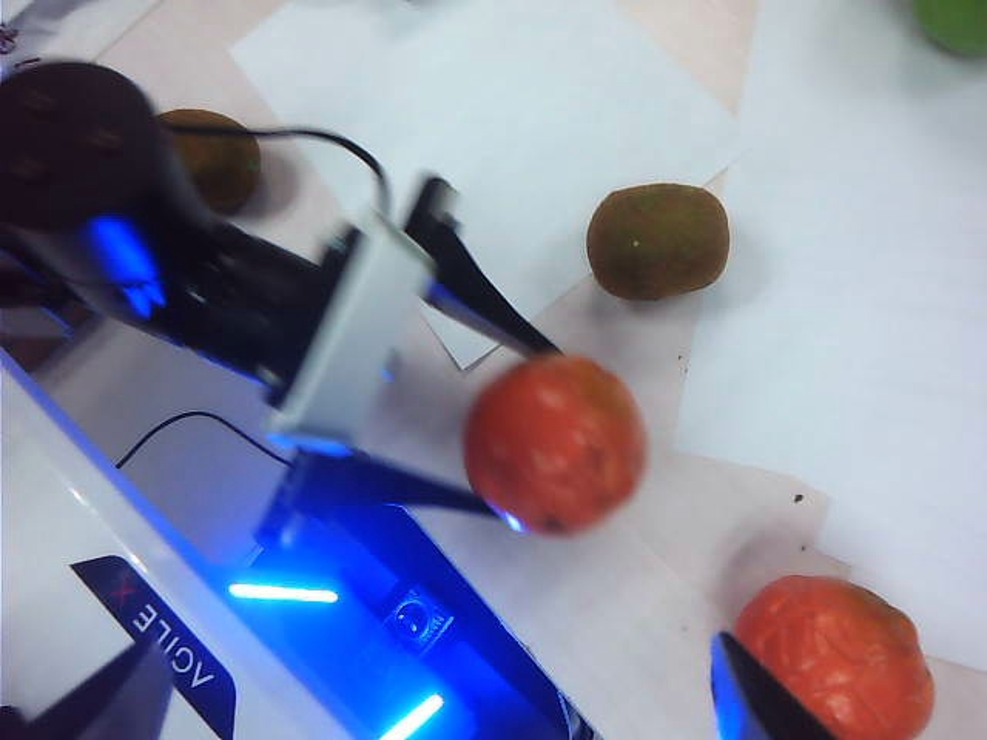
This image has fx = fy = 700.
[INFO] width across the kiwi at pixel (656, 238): 70 mm
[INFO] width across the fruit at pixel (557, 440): 73 mm
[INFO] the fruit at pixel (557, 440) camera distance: 266 mm
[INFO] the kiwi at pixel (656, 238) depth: 345 mm
